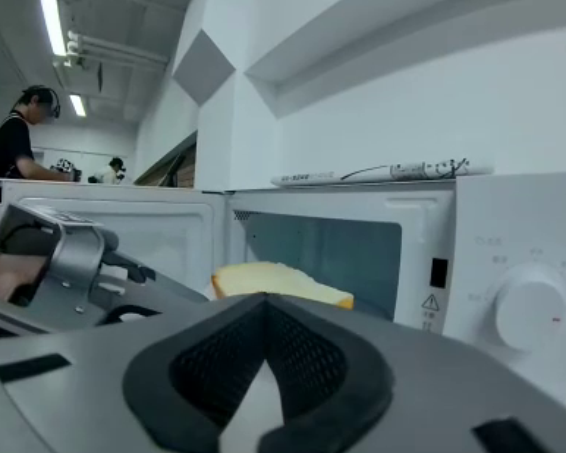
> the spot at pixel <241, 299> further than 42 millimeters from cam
yes
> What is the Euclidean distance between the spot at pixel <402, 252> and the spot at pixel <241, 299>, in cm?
about 14.3 centimeters
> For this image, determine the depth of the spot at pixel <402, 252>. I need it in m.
about 0.179 meters
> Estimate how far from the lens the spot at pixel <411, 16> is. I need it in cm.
about 36.6 centimeters
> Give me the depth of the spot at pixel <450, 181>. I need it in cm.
about 14.0 centimeters
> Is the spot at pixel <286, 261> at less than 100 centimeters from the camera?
yes
